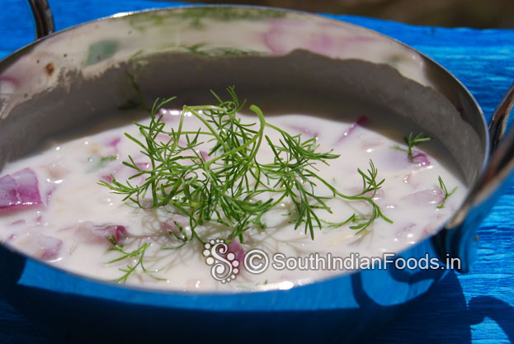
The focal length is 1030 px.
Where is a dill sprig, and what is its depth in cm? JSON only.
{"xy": [233, 171], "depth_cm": 27.7}
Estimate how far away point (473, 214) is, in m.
0.225
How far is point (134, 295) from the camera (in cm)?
21.9
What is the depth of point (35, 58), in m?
0.319
